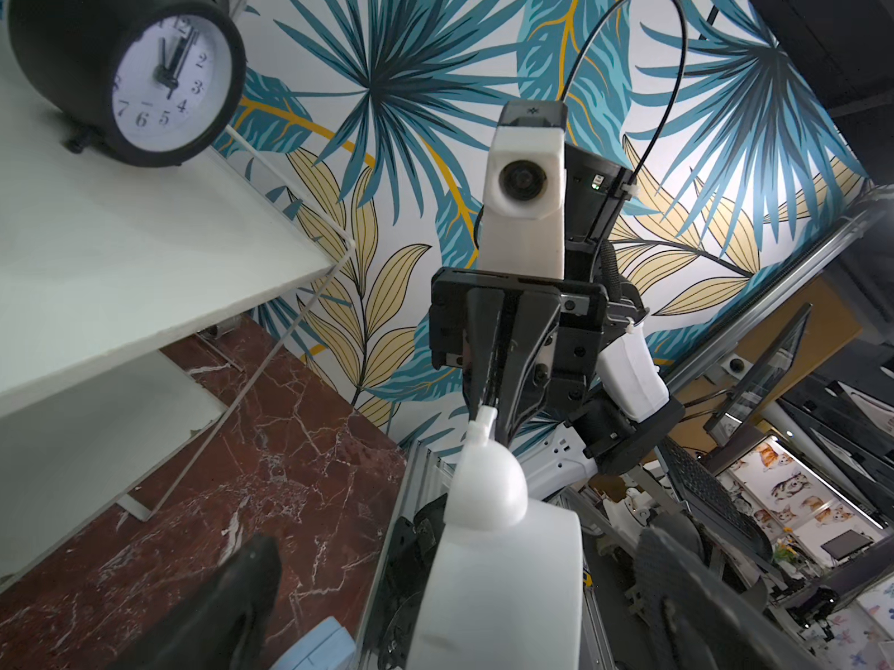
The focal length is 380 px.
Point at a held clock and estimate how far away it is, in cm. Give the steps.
Location: (502, 580)
Endpoints: (441, 537), (582, 549)
Span in the image = sqrt((582 - 441)^2 + (549 - 537)^2) = 142 px
Actual span: about 4.1 cm
Depth = focal length * actual span / span in the image = 380 * 4.1 / 142 = 11.0 cm
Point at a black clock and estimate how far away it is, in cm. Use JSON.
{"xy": [148, 76], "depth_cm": 18.0}
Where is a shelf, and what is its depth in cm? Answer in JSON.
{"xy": [96, 260], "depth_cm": 14.3}
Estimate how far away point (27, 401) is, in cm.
10.2
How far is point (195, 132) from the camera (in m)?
0.224
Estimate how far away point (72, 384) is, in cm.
11.4
